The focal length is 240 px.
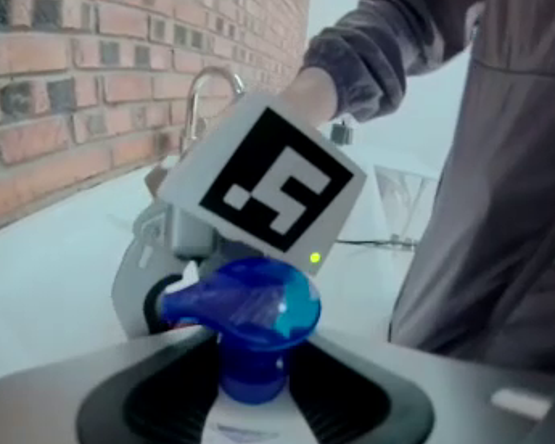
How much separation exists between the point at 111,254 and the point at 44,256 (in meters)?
0.097

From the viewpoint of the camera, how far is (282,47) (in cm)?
104.8

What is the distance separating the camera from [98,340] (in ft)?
0.639

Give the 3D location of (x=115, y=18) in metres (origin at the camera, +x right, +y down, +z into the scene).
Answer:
(-0.269, -0.354, 0.284)

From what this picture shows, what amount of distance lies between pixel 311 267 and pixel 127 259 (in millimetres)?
102

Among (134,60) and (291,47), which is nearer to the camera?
(134,60)

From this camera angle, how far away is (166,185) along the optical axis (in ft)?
0.296

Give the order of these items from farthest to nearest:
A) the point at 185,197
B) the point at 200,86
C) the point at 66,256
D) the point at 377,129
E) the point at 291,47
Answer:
the point at 377,129, the point at 291,47, the point at 200,86, the point at 66,256, the point at 185,197

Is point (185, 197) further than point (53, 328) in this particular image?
No

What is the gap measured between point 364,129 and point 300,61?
2.053 ft

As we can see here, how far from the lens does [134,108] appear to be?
0.403 m

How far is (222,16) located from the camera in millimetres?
557

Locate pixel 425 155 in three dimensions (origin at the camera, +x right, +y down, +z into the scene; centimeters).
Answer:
(104.8, -46.0, 156.7)

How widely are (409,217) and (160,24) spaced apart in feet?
5.063

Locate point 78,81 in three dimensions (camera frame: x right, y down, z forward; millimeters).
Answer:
(-308, -224, 273)

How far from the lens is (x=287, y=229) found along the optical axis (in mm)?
111

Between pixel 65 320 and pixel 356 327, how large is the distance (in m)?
0.327

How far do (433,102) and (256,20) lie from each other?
1.292 meters

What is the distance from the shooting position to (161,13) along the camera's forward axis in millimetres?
371

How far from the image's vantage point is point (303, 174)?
0.099 meters

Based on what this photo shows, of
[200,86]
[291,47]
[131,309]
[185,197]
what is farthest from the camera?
[291,47]

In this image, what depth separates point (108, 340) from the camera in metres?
0.199

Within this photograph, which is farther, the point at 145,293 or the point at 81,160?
the point at 81,160
